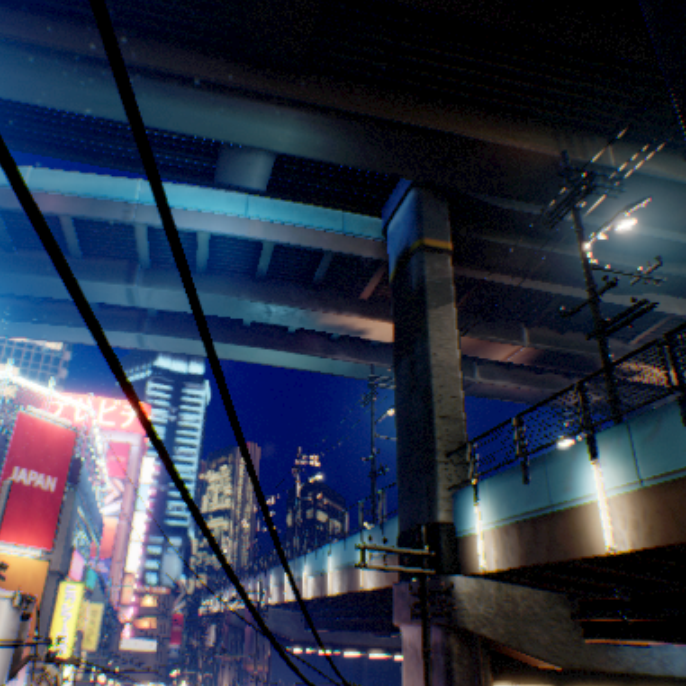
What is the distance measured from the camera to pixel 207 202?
27966 mm

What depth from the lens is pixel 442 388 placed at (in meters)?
21.1

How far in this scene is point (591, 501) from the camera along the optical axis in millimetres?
13599

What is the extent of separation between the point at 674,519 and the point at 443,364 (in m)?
10.6

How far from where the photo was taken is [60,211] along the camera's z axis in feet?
85.0

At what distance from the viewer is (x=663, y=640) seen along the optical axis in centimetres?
1553

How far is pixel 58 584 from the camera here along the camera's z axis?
19.0 meters

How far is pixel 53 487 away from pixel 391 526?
13109 millimetres

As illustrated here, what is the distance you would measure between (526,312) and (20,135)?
2754 cm

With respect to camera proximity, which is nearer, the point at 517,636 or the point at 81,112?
the point at 517,636

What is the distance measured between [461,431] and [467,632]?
6.35 meters

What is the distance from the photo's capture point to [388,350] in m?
38.2

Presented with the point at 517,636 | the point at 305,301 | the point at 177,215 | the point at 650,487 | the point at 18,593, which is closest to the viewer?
the point at 18,593

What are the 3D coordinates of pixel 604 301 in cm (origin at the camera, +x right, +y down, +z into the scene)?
(1372, -219, 3336)

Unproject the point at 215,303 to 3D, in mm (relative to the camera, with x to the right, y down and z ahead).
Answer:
(-6989, -2124, 30362)

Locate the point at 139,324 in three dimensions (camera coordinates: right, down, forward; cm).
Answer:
(-1248, -110, 3371)

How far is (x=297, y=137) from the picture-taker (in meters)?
21.9

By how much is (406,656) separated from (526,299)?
67.8 feet

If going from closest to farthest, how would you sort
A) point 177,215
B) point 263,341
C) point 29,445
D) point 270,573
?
point 29,445
point 177,215
point 263,341
point 270,573

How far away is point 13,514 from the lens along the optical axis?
17.6m

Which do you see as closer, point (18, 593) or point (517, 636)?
point (18, 593)

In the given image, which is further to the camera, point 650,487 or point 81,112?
point 81,112

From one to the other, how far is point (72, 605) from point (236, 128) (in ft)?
60.5
